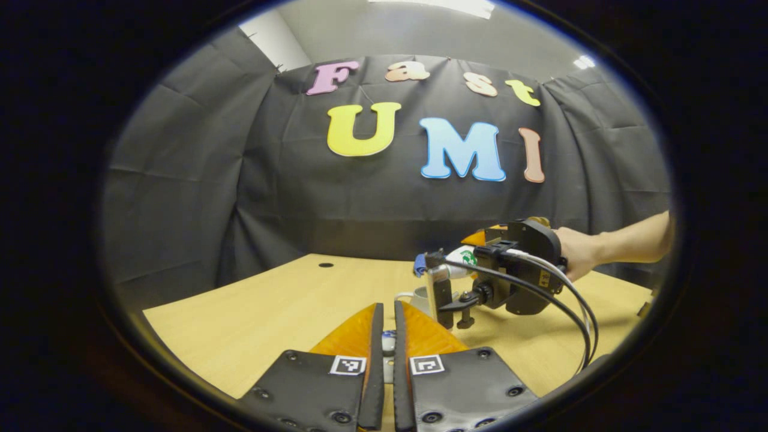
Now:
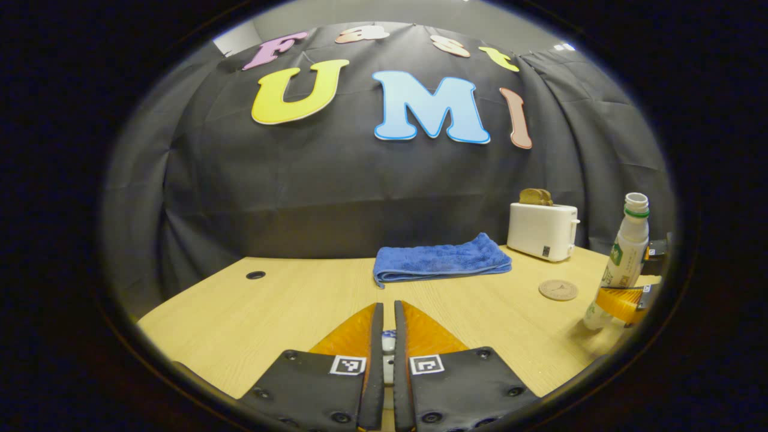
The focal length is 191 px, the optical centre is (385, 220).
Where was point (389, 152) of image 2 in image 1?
[430, 185]
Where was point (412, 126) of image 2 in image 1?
[447, 168]
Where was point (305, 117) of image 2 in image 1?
[372, 154]
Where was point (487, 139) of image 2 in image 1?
[503, 177]
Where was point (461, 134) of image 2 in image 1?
[483, 174]
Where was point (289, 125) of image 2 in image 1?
[359, 157]
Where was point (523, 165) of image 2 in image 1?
[535, 196]
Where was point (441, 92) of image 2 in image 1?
[470, 137]
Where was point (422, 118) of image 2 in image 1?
[455, 161]
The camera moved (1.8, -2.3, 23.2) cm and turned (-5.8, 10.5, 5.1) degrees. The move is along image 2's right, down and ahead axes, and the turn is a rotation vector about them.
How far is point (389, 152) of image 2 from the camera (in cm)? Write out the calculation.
In image 1: (430, 185)
Lens distortion: too large to triangulate
Estimated depth ~ 50.0 cm
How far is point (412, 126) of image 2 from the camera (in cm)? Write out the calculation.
In image 1: (447, 168)
Lens distortion: too large to triangulate
Estimated depth ~ 49.2 cm
